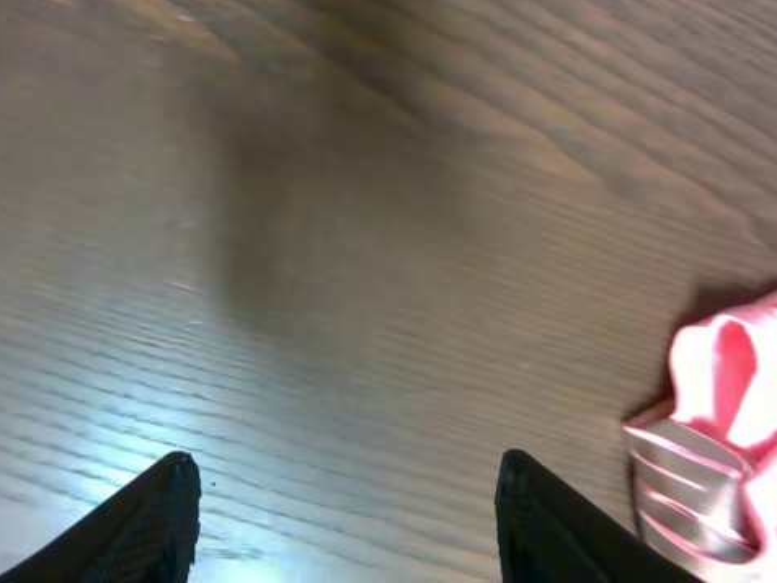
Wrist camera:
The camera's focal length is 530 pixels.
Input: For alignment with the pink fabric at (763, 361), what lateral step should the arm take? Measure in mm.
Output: Right 187 millimetres
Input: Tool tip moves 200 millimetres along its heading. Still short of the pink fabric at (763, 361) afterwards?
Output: No
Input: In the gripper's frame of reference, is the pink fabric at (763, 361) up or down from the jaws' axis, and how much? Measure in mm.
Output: Down 57 millimetres
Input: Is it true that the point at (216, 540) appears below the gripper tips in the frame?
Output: Yes
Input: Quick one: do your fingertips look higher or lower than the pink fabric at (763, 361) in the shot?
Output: Lower
